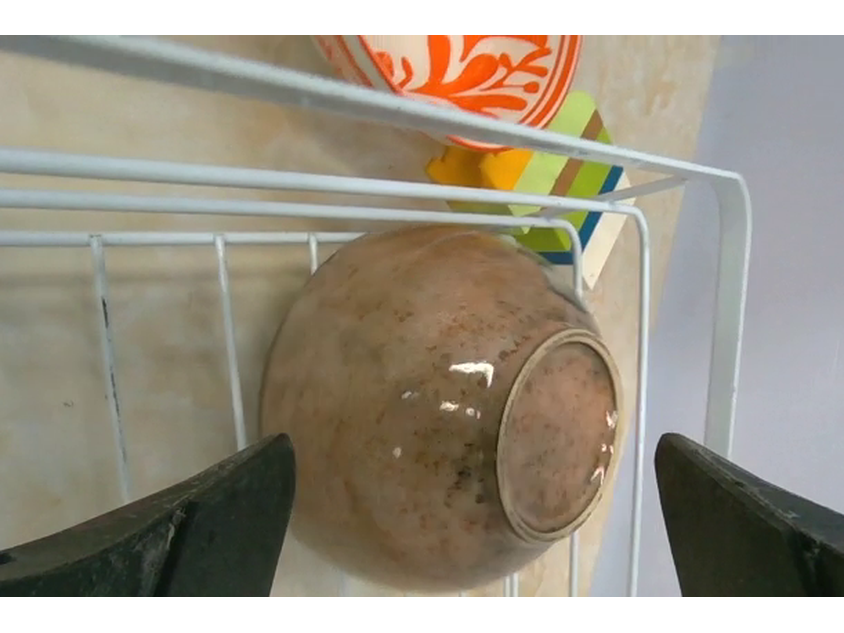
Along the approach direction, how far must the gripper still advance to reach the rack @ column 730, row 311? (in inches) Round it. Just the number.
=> 3
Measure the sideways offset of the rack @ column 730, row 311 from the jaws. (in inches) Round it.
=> right by 4
